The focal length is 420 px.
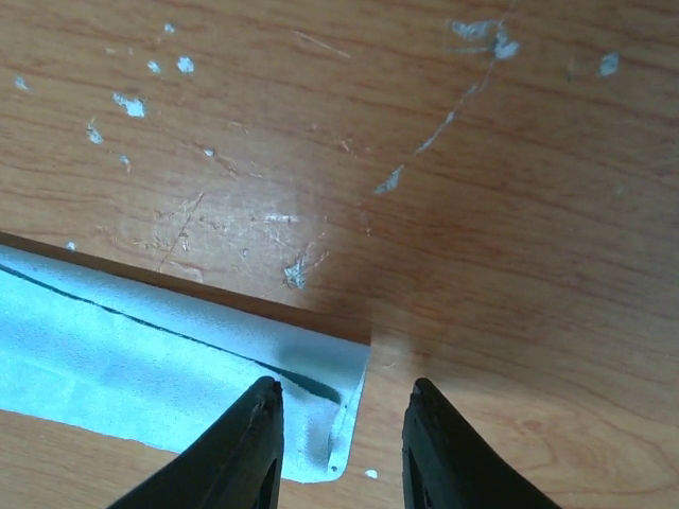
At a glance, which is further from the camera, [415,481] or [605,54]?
[415,481]

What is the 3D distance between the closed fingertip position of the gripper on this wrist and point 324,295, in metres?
0.02

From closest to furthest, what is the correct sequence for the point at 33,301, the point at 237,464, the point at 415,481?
the point at 237,464, the point at 415,481, the point at 33,301

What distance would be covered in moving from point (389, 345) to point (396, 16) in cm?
6.8

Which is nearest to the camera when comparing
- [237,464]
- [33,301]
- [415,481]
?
[237,464]

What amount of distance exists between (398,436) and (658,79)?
0.317ft

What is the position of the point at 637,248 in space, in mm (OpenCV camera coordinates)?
(57, -1, 78)

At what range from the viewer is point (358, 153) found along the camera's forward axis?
8.0 cm

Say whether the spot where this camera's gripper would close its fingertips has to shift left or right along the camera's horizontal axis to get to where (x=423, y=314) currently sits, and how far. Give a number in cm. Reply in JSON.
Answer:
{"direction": "right", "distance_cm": 1.8}

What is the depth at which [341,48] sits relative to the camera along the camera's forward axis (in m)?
0.07

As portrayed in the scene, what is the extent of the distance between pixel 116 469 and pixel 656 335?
0.17 metres

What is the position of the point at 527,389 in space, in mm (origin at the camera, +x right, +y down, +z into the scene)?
(45, 32, 97)

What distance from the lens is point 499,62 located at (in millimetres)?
69

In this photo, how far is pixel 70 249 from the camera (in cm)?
10.3

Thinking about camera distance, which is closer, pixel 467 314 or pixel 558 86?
pixel 558 86

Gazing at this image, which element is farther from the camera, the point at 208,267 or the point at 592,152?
the point at 208,267

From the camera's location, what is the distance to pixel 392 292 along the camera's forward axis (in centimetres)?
9.2

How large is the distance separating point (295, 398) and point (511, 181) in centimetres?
7.2

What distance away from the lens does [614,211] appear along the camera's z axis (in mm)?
76

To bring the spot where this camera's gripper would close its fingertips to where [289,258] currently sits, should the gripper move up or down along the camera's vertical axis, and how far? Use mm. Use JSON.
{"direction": "up", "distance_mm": 31}

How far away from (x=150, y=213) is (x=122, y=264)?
0.70 inches

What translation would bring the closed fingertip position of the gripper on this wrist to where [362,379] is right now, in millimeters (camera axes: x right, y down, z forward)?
(4, -2, 4)

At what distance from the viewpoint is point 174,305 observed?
0.334 feet

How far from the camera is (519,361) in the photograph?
9.4cm

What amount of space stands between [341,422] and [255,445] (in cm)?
4.1

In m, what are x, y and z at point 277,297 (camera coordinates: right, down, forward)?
(-0.015, 0.011, 0.098)

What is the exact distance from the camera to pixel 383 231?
0.09m
